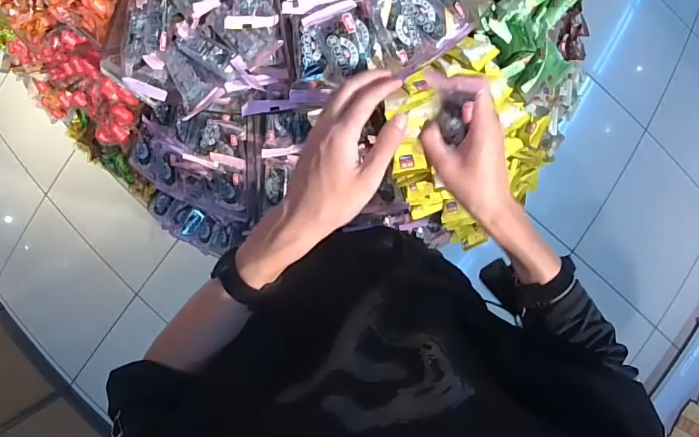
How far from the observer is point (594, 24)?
394.9 cm

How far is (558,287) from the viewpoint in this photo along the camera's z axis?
448 millimetres

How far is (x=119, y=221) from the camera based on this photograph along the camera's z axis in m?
1.754

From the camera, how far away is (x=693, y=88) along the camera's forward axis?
1837 millimetres

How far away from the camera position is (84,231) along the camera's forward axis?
1.787m

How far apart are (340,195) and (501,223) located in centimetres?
16.1

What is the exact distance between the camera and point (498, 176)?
418 mm

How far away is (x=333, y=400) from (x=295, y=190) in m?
0.180

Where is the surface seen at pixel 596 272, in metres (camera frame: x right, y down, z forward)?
(1.018, 0.261, 1.698)

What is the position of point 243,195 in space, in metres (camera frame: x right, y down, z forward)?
(-0.178, -0.036, 0.755)

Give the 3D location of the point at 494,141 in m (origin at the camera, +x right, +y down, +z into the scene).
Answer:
(0.136, -0.068, 0.408)

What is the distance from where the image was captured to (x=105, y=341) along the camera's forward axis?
176.7 cm

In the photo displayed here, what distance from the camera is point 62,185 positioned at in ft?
5.822

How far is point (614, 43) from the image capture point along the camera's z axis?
424.3cm
